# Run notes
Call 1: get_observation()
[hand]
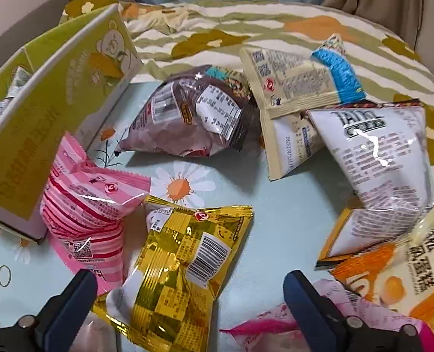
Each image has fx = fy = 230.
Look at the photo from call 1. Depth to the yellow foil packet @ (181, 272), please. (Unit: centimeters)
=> The depth of the yellow foil packet @ (181, 272) is 11.7 cm.
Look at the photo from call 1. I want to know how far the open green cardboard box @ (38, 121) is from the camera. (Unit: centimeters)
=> The distance between the lens and the open green cardboard box @ (38, 121) is 16.7 cm.
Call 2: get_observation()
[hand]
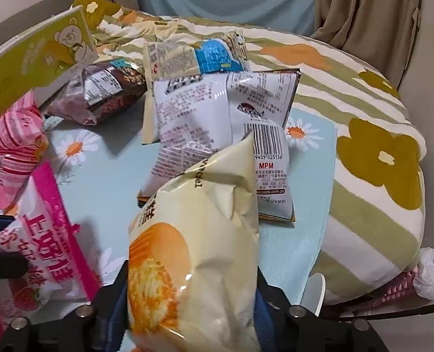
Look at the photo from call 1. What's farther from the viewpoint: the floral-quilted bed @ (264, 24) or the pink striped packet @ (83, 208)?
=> When the floral-quilted bed @ (264, 24) and the pink striped packet @ (83, 208) are compared by camera distance, the farther is the floral-quilted bed.
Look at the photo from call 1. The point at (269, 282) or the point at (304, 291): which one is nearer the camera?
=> For the point at (269, 282) versus the point at (304, 291), closer to the camera is the point at (304, 291).
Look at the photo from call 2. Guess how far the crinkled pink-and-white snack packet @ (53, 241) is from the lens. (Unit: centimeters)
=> The crinkled pink-and-white snack packet @ (53, 241) appears at a camera distance of 10.7 cm.
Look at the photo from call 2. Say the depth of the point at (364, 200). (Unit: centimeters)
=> From where the picture was taken, the point at (364, 200) is about 39.8 cm away.
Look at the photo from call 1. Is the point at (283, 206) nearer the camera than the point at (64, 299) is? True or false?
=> False.
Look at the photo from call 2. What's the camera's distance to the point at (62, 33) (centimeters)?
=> Relative to the camera, the point at (62, 33) sits at a depth of 24.7 cm.
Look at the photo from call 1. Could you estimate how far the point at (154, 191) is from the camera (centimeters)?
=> The estimated depth of the point at (154, 191) from the camera is 20.2 cm.
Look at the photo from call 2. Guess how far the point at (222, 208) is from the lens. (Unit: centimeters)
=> Along the camera's viewing axis, the point at (222, 208) is 8.9 cm out.
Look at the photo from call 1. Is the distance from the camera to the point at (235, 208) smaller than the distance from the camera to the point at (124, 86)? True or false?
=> True.
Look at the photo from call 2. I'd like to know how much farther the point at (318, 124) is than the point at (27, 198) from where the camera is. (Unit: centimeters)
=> Seen from the camera, the point at (318, 124) lies further off than the point at (27, 198) by about 13.7 cm.
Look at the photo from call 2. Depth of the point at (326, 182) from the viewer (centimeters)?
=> The camera is separated from the point at (326, 182) by 19.0 cm.
